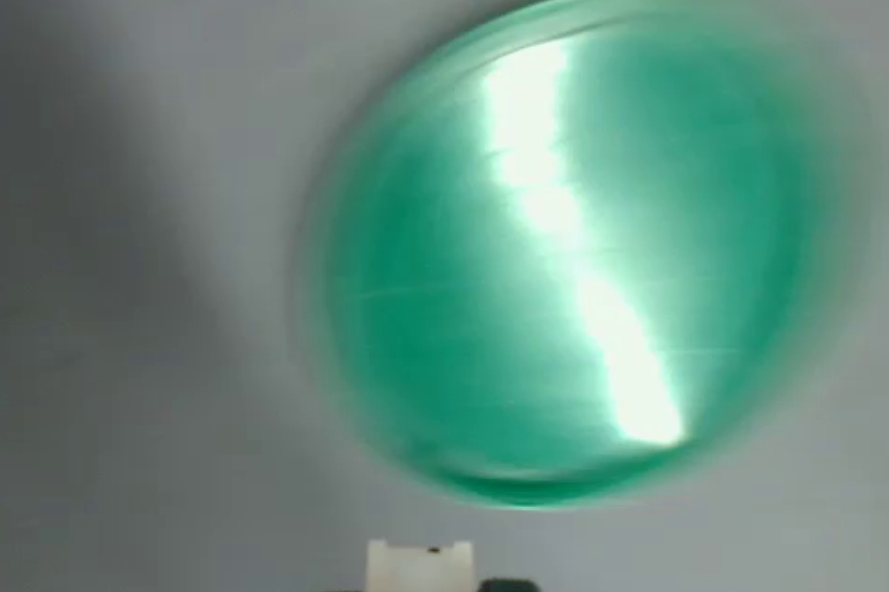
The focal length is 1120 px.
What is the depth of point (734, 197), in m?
0.203
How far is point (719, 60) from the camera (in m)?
0.194
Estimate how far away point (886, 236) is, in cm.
21.1
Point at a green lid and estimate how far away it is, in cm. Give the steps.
Position in the image: (579, 236)
Opposite edges: (327, 348), (833, 139)
Size in pixels = √((833 - 327)² + (348 - 139)²) = 547 px
Actual size ≈ 9.8 cm
Depth = focal length × actual size / size in pixels = 1120 × 9.8 / 547 = 20.1 cm
